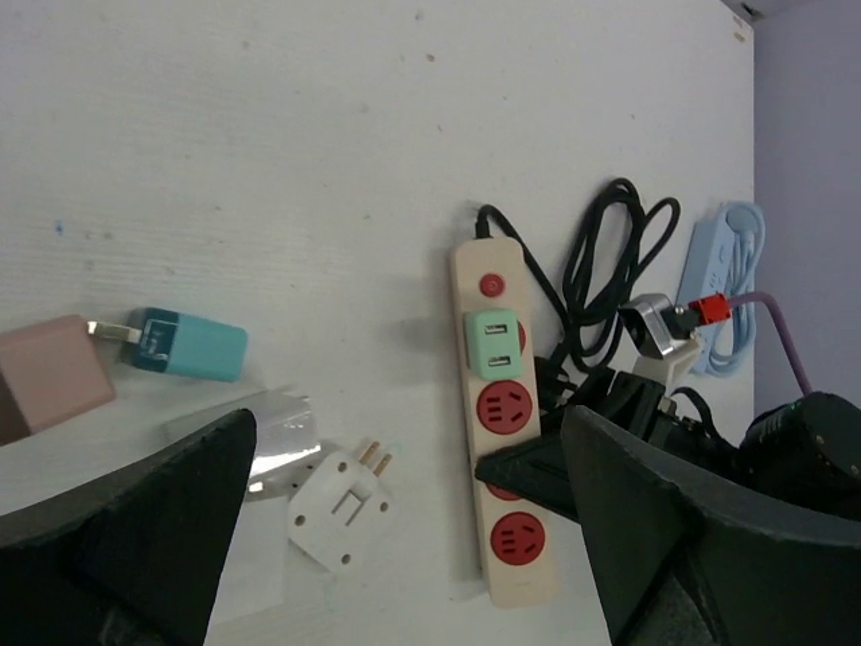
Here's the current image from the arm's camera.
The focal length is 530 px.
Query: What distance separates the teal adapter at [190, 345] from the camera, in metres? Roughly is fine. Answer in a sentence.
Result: Looking through the camera, the teal adapter at [190, 345] is about 0.23 metres away.
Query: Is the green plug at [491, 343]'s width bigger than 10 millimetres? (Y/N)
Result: Y.
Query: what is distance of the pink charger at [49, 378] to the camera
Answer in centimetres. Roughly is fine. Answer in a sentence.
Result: The pink charger at [49, 378] has a depth from the camera of 21 centimetres.
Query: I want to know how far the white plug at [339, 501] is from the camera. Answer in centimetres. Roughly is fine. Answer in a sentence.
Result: The range from the camera to the white plug at [339, 501] is 30 centimetres.
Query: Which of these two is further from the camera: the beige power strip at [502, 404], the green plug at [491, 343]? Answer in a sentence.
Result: Of the beige power strip at [502, 404] and the green plug at [491, 343], the more distant from the viewpoint is the beige power strip.
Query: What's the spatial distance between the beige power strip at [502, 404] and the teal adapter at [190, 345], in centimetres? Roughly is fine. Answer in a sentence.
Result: The teal adapter at [190, 345] lies at a distance from the beige power strip at [502, 404] of about 19 centimetres.
